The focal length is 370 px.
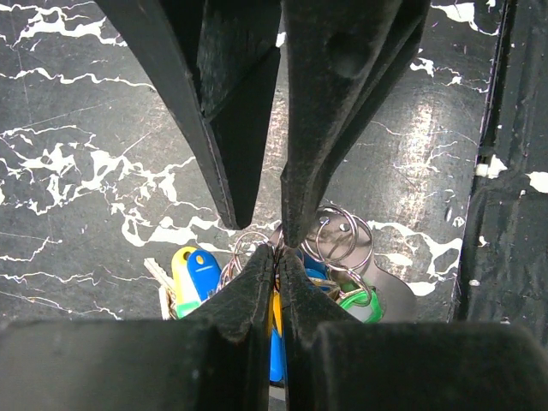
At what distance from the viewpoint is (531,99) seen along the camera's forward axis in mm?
227

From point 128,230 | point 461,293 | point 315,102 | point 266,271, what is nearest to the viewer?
point 315,102

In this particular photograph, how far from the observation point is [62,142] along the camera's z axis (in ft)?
0.857

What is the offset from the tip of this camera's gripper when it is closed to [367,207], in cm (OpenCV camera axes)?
(5.8, -1.8, 8.1)

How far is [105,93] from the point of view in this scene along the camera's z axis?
261mm

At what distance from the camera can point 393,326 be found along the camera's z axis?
0.033 meters

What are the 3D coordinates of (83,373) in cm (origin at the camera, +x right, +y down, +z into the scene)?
(-1.6, 1.4, 3.1)

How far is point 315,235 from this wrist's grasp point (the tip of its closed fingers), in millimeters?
83

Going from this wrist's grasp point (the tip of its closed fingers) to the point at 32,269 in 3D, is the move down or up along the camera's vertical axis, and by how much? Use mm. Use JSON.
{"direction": "down", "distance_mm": 25}

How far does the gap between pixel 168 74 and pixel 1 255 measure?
0.249 meters

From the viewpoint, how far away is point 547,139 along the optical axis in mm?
223

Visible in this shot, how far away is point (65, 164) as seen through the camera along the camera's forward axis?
0.259 meters

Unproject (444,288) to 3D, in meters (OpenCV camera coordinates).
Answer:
(0.103, 0.050, 0.220)

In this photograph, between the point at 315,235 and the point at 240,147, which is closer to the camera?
the point at 240,147

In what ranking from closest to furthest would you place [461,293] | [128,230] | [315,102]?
[315,102] → [461,293] → [128,230]

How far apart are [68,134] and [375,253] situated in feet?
0.737

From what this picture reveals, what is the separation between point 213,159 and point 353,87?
0.159 feet

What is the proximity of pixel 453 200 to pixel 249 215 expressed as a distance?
5.83 inches

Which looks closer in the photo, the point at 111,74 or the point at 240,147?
the point at 240,147

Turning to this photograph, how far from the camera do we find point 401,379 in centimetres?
3.0

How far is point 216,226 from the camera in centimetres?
24.1

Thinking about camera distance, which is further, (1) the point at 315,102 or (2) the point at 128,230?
(2) the point at 128,230

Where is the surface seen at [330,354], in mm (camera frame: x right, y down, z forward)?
(5, 13, 32)

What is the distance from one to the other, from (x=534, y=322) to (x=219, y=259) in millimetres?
195

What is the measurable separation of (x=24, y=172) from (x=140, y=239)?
0.329 feet

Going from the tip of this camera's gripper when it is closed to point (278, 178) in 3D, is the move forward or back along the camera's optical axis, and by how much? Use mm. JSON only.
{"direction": "forward", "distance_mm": 91}

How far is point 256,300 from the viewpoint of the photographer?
8.9cm
